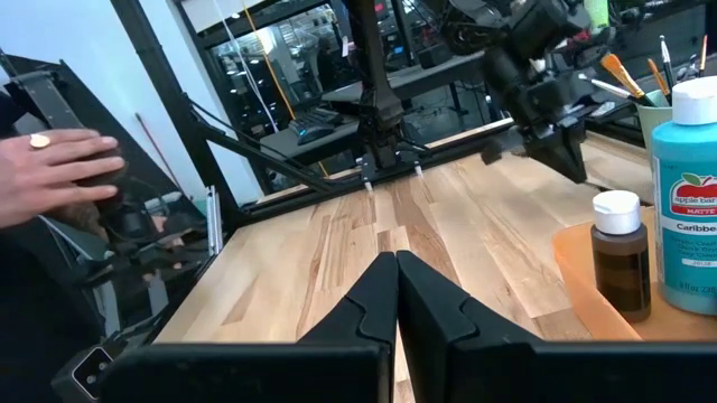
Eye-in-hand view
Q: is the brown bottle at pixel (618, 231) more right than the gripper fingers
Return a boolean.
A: true
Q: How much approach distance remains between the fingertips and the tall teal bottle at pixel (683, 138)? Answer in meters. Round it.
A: around 0.12 meters
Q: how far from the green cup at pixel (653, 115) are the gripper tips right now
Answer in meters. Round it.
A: around 0.38 meters
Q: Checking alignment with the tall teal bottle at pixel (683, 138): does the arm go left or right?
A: right
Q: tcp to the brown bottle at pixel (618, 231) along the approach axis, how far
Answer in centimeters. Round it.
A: around 13 centimeters
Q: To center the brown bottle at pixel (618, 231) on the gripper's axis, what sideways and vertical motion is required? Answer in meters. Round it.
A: right 0.16 meters / down 0.05 meters
